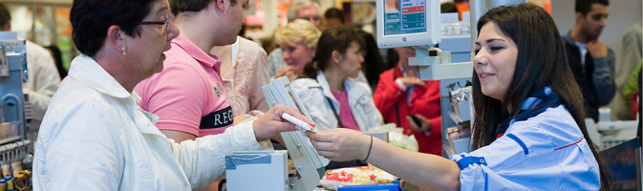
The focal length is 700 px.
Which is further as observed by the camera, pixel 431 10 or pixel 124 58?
pixel 431 10

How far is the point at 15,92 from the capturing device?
3752 mm

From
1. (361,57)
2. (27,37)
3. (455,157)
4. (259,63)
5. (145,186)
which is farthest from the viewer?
(27,37)

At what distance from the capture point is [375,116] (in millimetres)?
4938

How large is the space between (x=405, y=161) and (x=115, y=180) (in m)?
0.89

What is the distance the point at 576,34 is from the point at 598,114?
0.80 meters

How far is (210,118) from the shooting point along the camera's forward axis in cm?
252

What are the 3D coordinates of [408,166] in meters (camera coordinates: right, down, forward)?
(0.27, 0.22, 2.18)

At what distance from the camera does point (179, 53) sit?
2529 mm

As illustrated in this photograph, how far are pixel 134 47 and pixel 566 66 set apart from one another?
56.5 inches

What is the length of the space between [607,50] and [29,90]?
15.5ft

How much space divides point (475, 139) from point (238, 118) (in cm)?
95

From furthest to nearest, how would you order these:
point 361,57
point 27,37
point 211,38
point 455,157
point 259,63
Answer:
point 27,37
point 361,57
point 259,63
point 211,38
point 455,157

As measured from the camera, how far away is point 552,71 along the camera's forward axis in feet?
7.68

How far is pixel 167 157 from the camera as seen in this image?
1974mm

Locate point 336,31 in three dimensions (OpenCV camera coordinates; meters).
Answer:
(0.11, -0.45, 4.93)

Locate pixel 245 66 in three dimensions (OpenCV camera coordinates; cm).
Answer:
(-39, -15, 352)

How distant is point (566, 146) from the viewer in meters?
2.20

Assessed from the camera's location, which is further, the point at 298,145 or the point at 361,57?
the point at 361,57

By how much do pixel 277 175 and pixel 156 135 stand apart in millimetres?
383

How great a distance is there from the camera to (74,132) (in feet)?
5.58

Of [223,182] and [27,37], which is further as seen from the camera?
[27,37]

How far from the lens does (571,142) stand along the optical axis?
7.26ft
